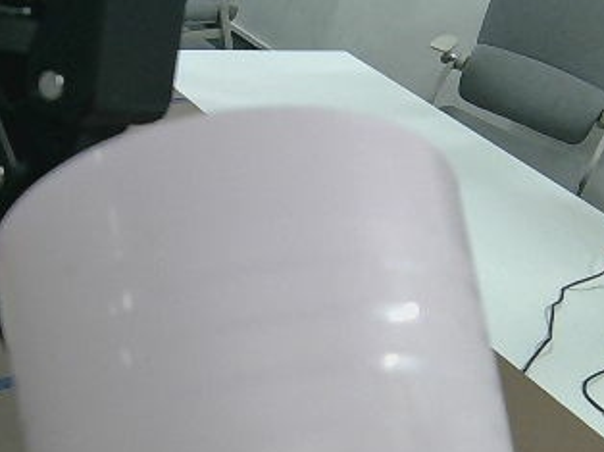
the depth at the spot at pixel (356, 206) (centimetres)? Reply in plain English.
=> About 12.3 centimeters.
Please compare the spot at pixel (562, 118) and the spot at pixel (127, 227) and say which is nearer to the camera. Reply in plain English.
=> Should be the spot at pixel (127, 227).
Is the gap between the camera and the spot at pixel (372, 152) smaller than 30 centimeters? (yes/no)
=> Yes.
